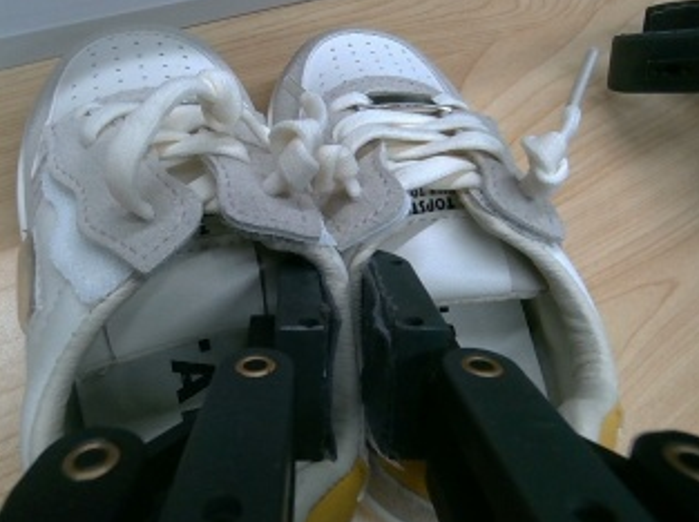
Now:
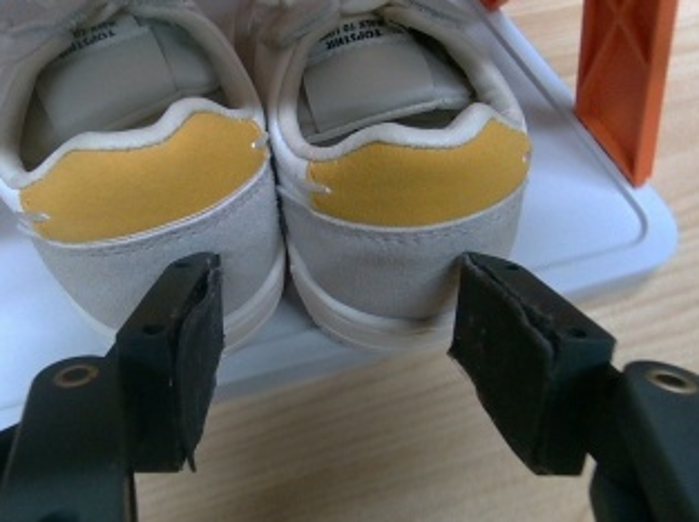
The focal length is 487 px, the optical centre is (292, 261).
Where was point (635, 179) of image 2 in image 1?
out of view
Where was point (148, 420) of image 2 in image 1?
on the gripper
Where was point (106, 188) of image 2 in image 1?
out of view
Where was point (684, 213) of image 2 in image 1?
out of view
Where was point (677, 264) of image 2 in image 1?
out of view
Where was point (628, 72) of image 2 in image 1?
out of view
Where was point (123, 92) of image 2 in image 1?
out of view
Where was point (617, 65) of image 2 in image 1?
out of view
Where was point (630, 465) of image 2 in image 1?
on the gripper
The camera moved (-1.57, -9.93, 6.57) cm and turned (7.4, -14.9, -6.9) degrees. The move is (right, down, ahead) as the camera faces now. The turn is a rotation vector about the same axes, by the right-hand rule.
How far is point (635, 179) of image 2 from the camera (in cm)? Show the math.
Same point in image 1: out of view, so can't triangulate
Estimated depth ≈ 16.6 cm
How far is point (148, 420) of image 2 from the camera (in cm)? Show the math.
Same point in image 1: it moves with the camera, so can't triangulate
Estimated depth ≈ 7.1 cm
